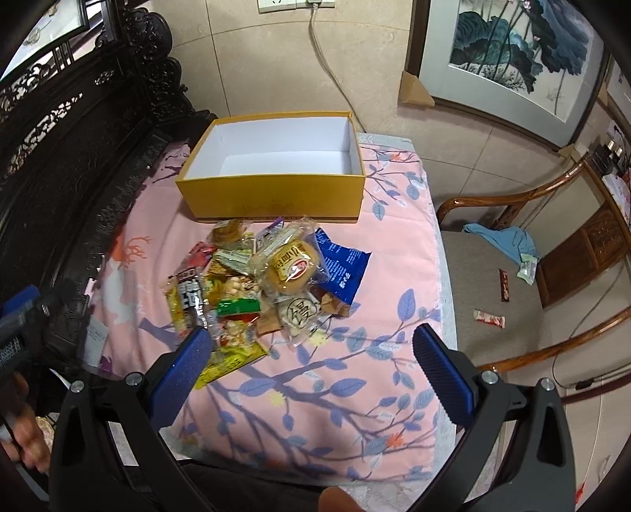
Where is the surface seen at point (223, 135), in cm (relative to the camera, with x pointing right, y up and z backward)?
(-22.3, 30.2, -51.6)

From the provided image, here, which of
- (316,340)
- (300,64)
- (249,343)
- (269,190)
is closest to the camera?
(249,343)

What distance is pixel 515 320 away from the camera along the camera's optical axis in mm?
566

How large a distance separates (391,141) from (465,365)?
66.8cm

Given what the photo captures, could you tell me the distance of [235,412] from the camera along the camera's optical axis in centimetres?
29.3

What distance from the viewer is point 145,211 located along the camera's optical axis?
49.2 cm

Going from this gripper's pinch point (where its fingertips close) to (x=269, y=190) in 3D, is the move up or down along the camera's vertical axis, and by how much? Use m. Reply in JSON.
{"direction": "up", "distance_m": 0.147}

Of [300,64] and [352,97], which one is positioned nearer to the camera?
[300,64]

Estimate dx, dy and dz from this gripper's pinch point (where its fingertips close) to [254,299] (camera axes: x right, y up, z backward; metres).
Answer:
(-0.082, -0.022, -0.199)

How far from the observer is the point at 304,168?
1.760 feet

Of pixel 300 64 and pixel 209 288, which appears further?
pixel 300 64

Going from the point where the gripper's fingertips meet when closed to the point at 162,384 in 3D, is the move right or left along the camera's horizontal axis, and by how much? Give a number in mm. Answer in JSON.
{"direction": "left", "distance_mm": 55}

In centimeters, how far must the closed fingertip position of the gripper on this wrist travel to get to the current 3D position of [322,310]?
21.4

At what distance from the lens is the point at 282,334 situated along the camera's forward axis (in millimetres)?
354

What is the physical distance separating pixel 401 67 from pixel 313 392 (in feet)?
2.341

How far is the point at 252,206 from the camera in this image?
419 mm

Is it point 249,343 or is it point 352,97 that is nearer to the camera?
point 249,343

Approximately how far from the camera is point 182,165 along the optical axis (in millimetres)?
566

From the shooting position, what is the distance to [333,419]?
0.289m

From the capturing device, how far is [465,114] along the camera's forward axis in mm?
504

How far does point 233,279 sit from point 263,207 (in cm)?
14.4

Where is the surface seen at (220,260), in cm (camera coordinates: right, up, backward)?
(-13.9, -0.4, -34.6)

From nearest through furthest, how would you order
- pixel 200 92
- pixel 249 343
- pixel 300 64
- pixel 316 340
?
pixel 249 343 < pixel 316 340 < pixel 300 64 < pixel 200 92

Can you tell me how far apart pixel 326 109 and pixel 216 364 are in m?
0.650

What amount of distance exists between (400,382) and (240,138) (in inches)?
24.01

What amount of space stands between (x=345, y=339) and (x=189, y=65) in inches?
29.71

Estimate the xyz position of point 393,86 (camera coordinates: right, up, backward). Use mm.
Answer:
(208, 444, -487)
